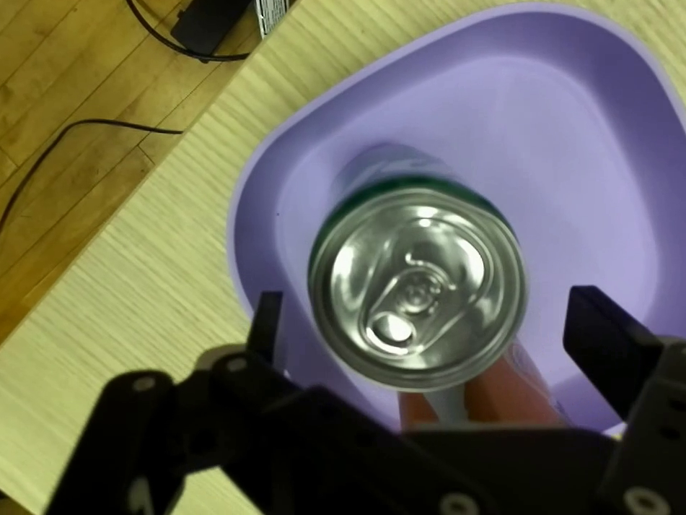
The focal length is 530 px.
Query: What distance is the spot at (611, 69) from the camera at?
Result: 8.0 in
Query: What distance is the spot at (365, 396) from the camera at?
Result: 10.3 in
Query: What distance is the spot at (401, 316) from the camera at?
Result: 5.1 in
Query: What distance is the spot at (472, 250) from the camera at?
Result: 5.0 in
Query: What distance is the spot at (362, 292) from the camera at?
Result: 5.1 in
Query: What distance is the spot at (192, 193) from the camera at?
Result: 9.3 in
